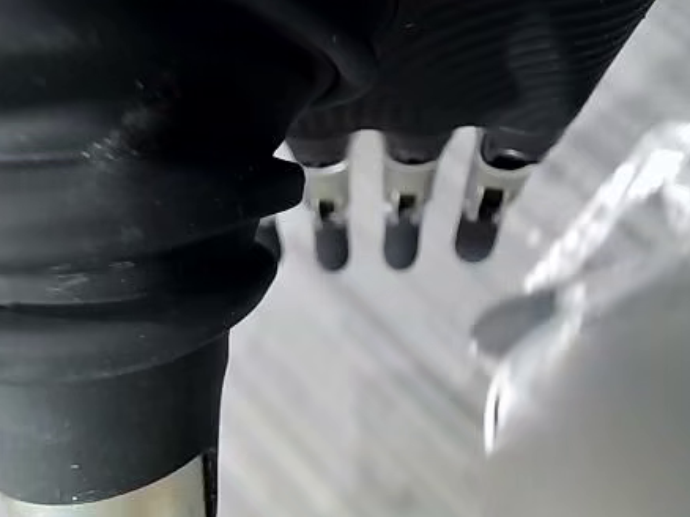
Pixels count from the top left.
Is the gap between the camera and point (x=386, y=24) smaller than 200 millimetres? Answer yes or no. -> yes
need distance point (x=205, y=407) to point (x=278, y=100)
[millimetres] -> 47
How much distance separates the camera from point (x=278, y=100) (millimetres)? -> 67
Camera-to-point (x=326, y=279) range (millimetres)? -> 626
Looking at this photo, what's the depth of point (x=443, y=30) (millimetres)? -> 80
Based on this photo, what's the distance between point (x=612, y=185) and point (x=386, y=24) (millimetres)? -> 550
